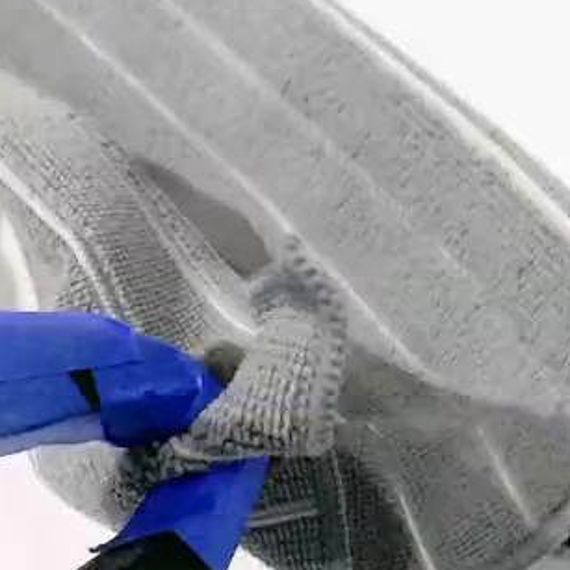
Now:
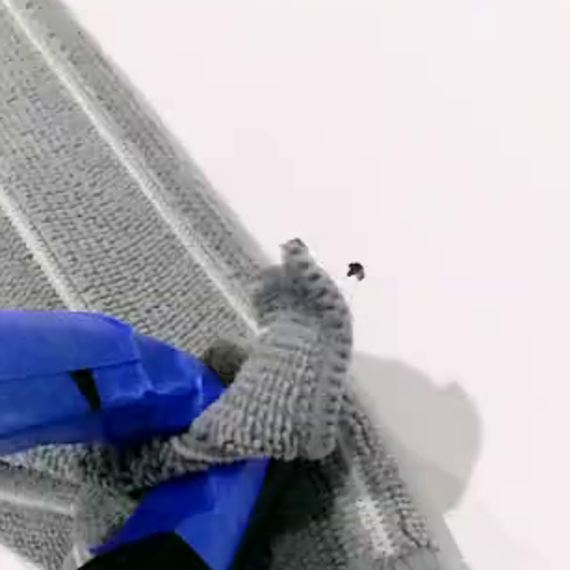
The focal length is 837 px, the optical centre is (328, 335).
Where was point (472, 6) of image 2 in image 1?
out of view
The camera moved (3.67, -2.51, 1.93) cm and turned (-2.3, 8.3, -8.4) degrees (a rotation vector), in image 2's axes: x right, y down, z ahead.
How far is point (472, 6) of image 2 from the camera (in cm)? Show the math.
Match in image 1: out of view, so can't triangulate
Depth ≈ 15.6 cm
